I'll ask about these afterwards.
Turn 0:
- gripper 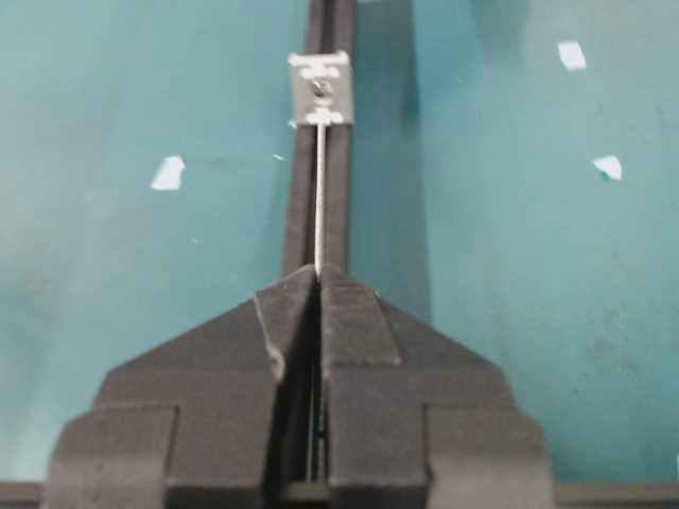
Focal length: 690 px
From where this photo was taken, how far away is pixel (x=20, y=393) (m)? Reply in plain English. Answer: Pixel (x=20, y=393) appears at a camera distance of 0.232 m.
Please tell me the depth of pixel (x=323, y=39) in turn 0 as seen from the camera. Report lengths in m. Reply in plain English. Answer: Along the camera's viewing axis, pixel (x=323, y=39) in turn 0 is 0.279 m out.
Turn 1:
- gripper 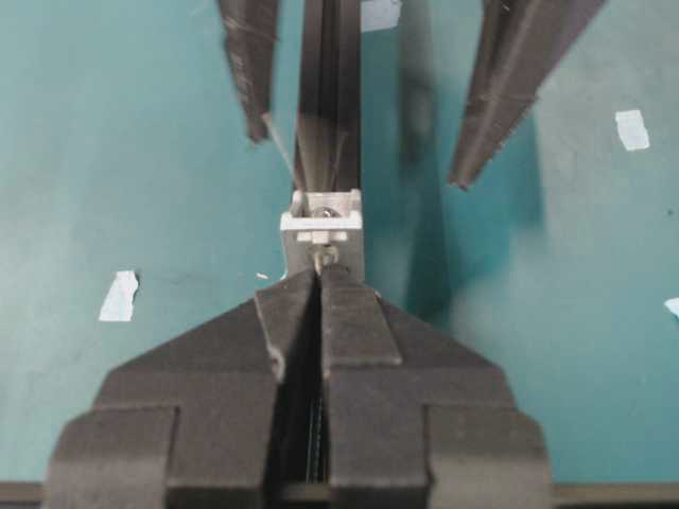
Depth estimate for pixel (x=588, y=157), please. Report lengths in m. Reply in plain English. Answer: Pixel (x=588, y=157) is at a depth of 0.245 m.
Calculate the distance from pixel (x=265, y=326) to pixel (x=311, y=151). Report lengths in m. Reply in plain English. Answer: Pixel (x=265, y=326) and pixel (x=311, y=151) are 0.105 m apart.
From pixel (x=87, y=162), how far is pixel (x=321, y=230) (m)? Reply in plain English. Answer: Going straight from pixel (x=87, y=162) to pixel (x=321, y=230) covers 0.125 m.
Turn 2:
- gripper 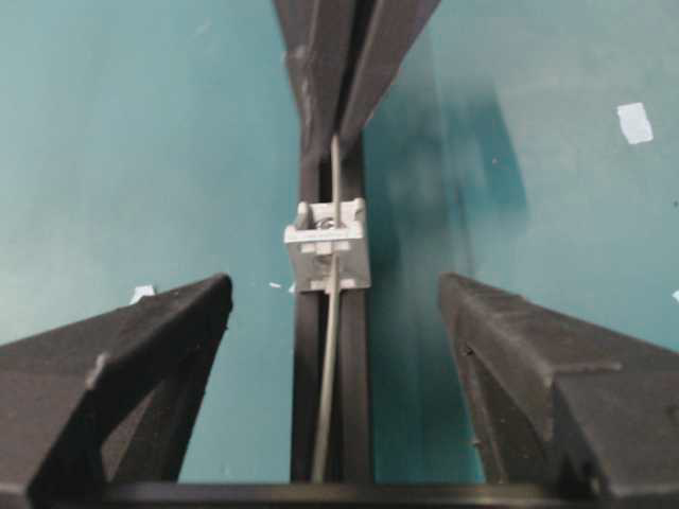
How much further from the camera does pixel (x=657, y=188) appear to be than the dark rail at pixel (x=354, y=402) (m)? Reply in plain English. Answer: From the viewpoint, pixel (x=657, y=188) is farther than the dark rail at pixel (x=354, y=402) by approximately 0.064 m.
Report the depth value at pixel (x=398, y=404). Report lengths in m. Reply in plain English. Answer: The camera is separated from pixel (x=398, y=404) by 0.209 m.
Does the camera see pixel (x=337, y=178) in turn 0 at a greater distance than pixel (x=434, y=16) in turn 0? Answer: no
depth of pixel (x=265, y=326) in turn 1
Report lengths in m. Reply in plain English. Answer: Pixel (x=265, y=326) in turn 1 has a depth from the camera of 0.105 m.
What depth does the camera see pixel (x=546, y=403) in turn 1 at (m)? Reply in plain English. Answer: In camera coordinates, pixel (x=546, y=403) in turn 1 has a depth of 0.201 m.
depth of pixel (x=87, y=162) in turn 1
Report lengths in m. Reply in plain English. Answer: From where the picture was taken, pixel (x=87, y=162) in turn 1 is about 0.252 m away.
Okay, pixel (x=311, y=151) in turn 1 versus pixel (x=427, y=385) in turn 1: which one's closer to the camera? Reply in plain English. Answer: Out of pixel (x=311, y=151) in turn 1 and pixel (x=427, y=385) in turn 1, closest to the camera is pixel (x=427, y=385) in turn 1.
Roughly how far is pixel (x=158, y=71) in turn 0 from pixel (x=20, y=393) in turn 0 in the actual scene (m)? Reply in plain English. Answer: From pixel (x=158, y=71) in turn 0 to pixel (x=20, y=393) in turn 0 it is 0.171 m.
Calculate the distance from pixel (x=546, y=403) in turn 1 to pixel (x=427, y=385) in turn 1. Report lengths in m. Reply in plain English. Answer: The real-world distance between pixel (x=546, y=403) in turn 1 and pixel (x=427, y=385) in turn 1 is approximately 0.132 m.
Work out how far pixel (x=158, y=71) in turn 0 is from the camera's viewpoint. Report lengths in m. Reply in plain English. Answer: Pixel (x=158, y=71) in turn 0 is at a depth of 0.333 m.
